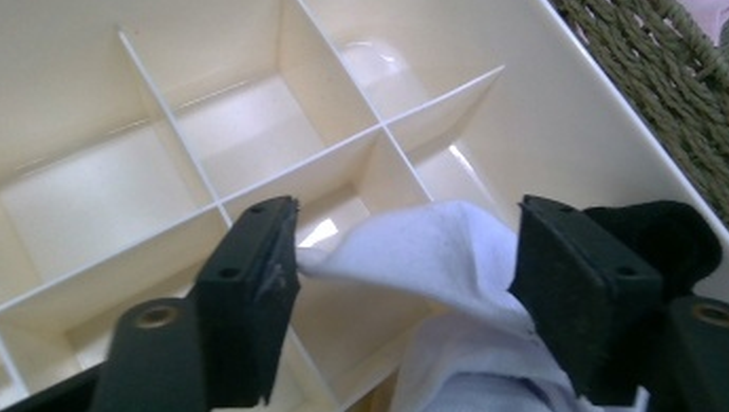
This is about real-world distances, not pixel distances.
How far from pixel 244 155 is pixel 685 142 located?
18.6cm

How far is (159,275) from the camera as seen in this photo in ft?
0.497

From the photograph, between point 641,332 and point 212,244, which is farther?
point 212,244

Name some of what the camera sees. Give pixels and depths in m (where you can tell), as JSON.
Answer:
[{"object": "white sock", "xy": [455, 265]}, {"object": "black sock", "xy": [658, 235], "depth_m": 0.133}]

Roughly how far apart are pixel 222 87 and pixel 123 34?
5.3 cm

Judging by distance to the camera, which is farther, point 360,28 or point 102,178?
point 360,28

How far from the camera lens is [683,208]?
0.426 feet

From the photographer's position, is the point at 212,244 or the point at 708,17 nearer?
the point at 212,244

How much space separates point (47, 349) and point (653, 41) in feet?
0.792

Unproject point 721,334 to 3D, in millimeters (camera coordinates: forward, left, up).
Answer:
(61, -48, -17)

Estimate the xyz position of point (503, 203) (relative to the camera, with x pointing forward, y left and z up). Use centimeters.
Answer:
(20.1, -6.1, 0.1)

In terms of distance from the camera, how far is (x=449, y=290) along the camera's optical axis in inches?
4.00

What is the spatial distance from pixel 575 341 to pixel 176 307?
6.5 cm

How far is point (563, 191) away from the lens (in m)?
0.172

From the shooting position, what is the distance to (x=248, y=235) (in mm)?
84

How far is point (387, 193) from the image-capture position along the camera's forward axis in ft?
0.544

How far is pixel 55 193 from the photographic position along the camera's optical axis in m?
0.159

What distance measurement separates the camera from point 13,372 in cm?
10.2
